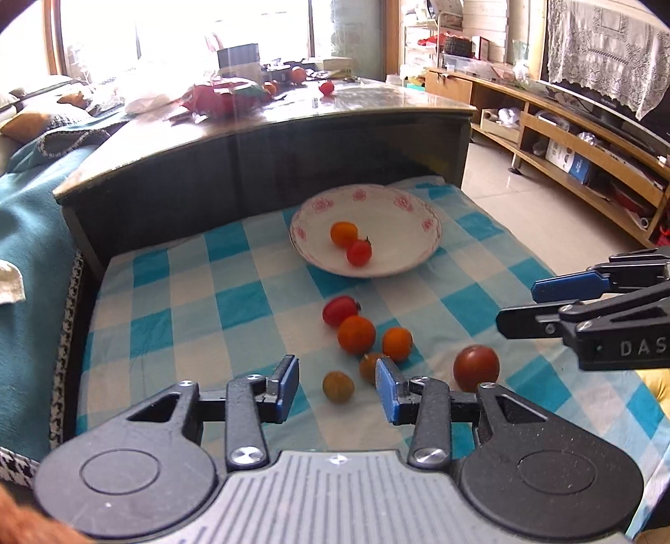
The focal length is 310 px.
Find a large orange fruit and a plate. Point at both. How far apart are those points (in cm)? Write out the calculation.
Large orange fruit: pixel (356, 334), depth ≈ 26.4 cm
Plate: pixel (419, 260), depth ≈ 32.2 cm
Gap across the image ≈ 9.9 cm
Depth gap = 32.2 − 26.4 = 5.8 cm
Distance = √(gap across the image² + depth gap²) = √(9.9² + 5.8²) = 11.5 cm
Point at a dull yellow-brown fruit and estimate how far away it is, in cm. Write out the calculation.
Location: (338, 387)
Edges: (323, 378), (351, 396)
Size in pixels = √((351 − 323)² + (396 − 378)²) = 33 px
True size ≈ 2.7 cm
Depth = focal length × true size / size in pixels = 310 × 2.7 / 33 = 25.4 cm
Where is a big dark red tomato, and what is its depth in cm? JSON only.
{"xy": [476, 367], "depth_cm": 22.3}
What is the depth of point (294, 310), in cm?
31.6
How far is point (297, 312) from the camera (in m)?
0.314
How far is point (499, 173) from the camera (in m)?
1.187
